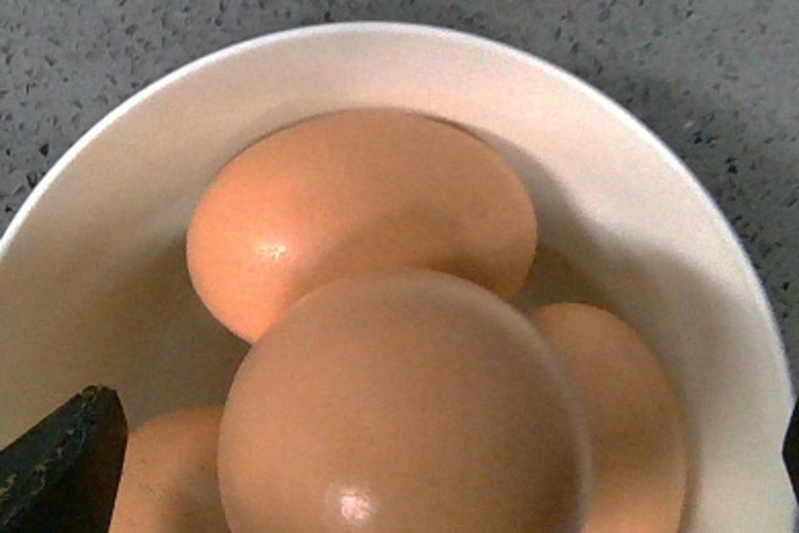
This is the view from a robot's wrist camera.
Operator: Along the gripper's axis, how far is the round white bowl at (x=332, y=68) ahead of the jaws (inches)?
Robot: around 1.8 in
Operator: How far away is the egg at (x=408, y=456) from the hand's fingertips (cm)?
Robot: around 2.1 cm
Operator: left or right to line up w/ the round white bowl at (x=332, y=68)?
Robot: left
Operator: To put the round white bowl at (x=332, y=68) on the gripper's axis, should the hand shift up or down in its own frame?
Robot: up
